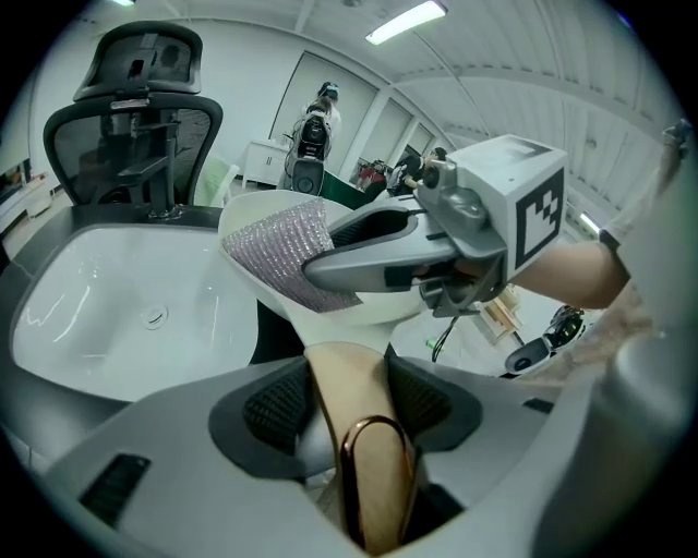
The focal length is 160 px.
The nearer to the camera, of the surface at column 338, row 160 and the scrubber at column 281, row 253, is the scrubber at column 281, row 253.
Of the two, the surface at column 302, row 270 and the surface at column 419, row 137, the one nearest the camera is the surface at column 302, row 270.
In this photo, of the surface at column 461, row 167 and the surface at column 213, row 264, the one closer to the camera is the surface at column 461, row 167.
